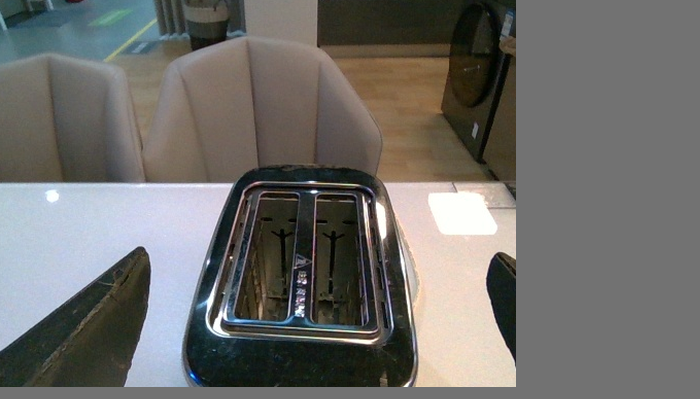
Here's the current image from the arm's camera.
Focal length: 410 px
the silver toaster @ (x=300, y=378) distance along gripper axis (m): 0.069
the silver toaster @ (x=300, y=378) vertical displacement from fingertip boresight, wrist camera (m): 0.152 down
